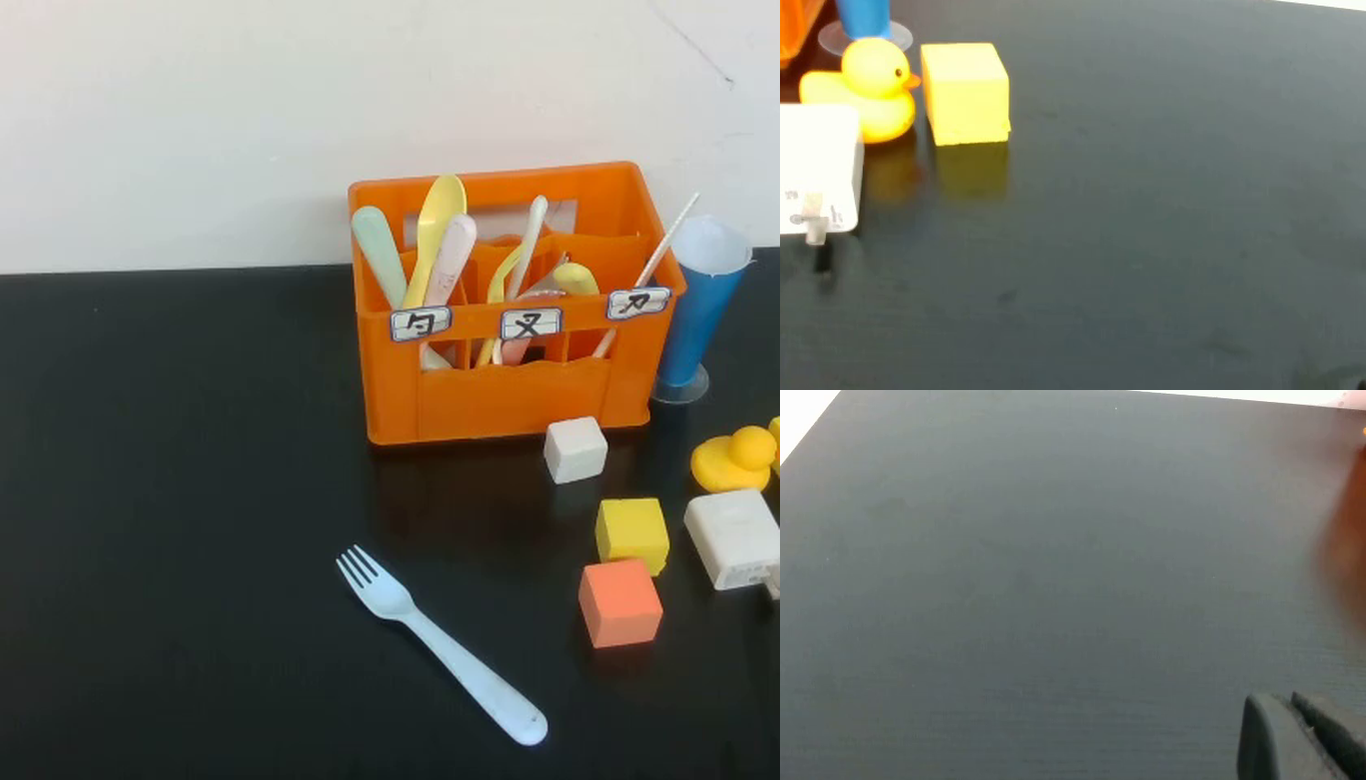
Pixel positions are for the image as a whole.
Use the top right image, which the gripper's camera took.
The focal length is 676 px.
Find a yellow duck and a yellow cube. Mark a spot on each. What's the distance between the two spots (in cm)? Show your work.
Yellow duck: pixel (874, 92), depth ≈ 32.2 cm
Yellow cube: pixel (966, 92), depth ≈ 33.0 cm
Offset across the image ≈ 4.1 cm
Depth offset = 33.0 - 32.2 = 0.8 cm
Distance = √(offset across the image² + depth offset²) = √(4.1² + 0.8²) = 4.2 cm
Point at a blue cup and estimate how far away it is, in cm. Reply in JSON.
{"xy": [862, 1], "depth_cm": 38.4}
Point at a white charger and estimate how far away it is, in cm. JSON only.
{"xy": [817, 181], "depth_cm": 27.0}
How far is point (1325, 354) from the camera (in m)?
0.275
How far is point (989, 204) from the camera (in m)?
0.316
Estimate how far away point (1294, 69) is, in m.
0.483
